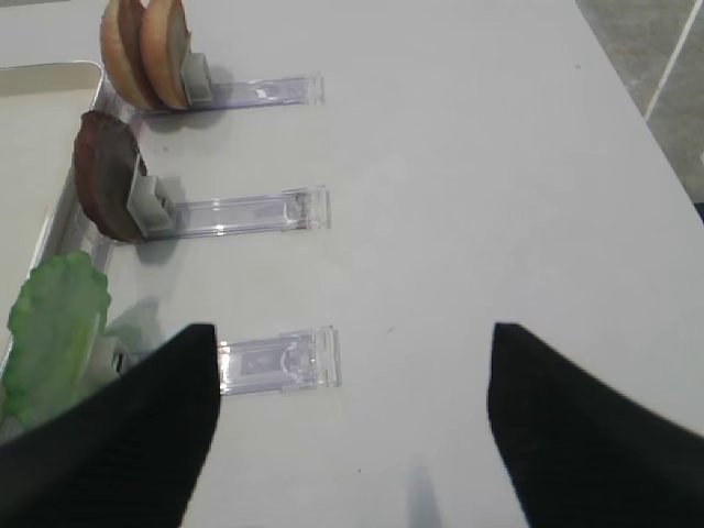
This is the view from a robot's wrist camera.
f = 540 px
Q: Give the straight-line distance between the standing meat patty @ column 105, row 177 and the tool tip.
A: About 28.5 centimetres
